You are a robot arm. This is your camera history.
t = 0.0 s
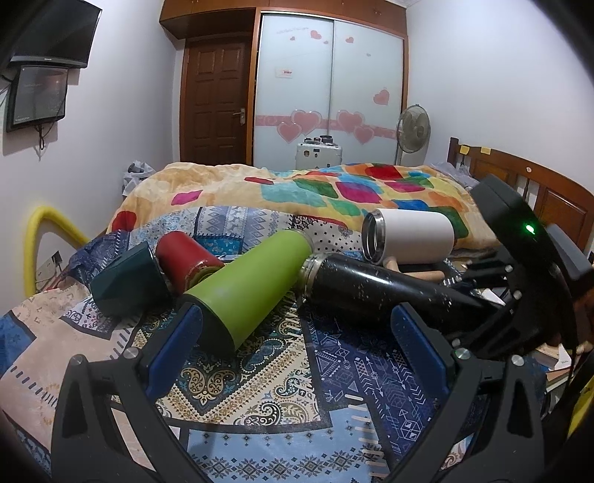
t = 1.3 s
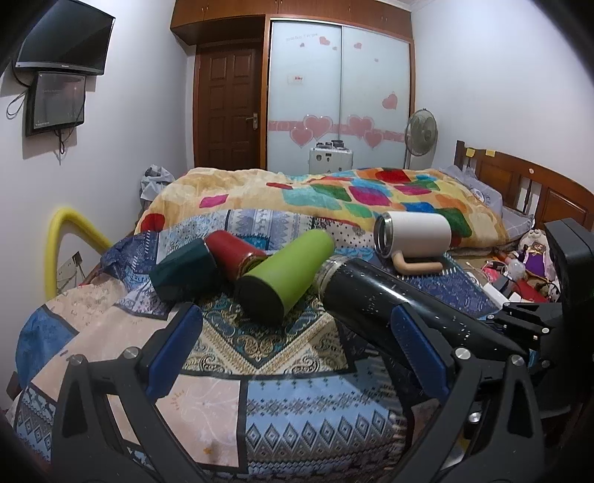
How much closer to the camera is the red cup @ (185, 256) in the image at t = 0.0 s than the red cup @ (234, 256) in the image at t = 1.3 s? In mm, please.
63
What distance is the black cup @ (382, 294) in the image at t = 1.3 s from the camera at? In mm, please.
165
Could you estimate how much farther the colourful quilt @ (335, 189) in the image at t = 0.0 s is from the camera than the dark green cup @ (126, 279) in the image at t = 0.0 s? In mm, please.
584
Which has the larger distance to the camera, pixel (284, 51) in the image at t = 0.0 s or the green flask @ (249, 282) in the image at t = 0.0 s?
pixel (284, 51) in the image at t = 0.0 s
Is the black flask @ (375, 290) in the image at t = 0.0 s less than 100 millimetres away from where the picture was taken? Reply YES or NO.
NO
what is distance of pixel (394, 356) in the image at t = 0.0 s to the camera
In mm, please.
176
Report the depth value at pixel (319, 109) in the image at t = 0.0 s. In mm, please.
1867
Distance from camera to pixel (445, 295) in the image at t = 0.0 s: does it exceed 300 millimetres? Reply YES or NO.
NO
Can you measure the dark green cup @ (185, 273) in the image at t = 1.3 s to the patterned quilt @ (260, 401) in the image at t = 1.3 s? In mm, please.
174
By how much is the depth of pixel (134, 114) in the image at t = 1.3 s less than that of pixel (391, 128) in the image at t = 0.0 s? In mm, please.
760
